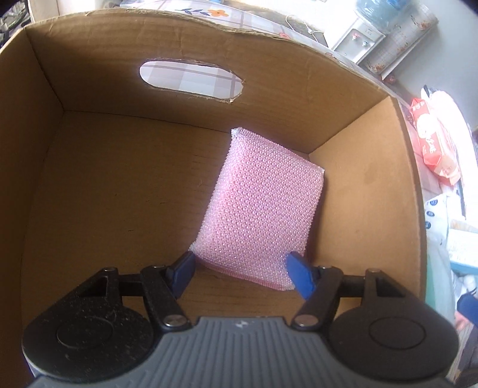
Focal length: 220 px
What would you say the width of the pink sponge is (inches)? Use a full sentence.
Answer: The pink sponge is approximately 3.2 in in width.
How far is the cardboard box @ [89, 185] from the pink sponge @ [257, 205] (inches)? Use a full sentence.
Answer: Going straight from the cardboard box to the pink sponge covers 5.5 in.
